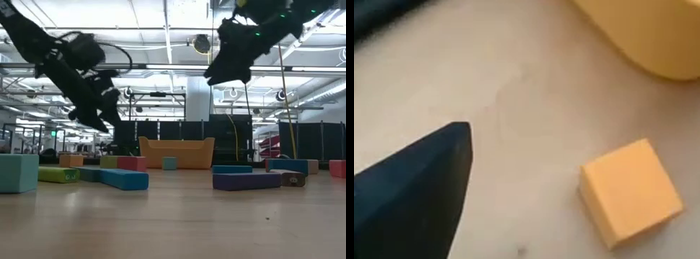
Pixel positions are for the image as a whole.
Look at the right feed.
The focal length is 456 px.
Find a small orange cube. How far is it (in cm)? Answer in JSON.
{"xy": [632, 192], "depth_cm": 16.6}
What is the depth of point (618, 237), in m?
0.16
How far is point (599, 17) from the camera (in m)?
0.21
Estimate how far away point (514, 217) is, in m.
0.19
